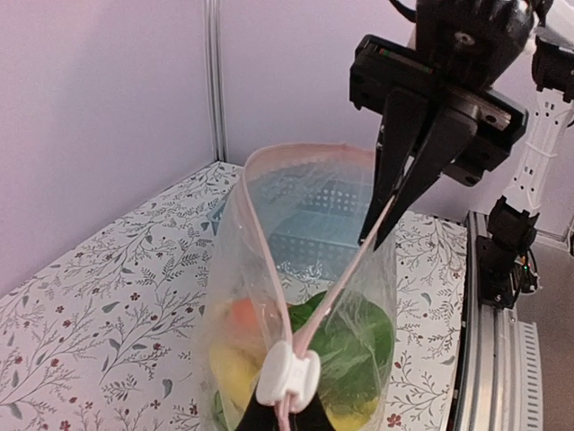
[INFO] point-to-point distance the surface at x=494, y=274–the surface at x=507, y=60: 51.4 cm
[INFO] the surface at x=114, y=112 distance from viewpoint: 56.2 cm
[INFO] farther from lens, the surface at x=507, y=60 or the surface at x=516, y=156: the surface at x=516, y=156
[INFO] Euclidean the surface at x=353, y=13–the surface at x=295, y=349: 70.5 cm
